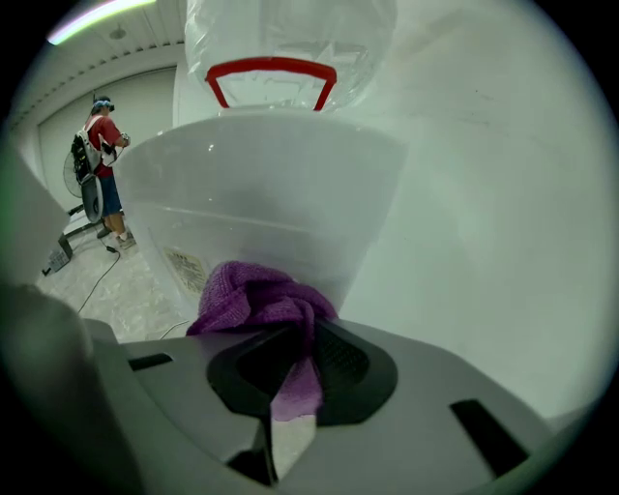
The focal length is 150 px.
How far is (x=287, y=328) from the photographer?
8.6 cm

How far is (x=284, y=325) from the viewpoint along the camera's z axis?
91mm

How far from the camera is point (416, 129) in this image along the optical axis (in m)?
0.204
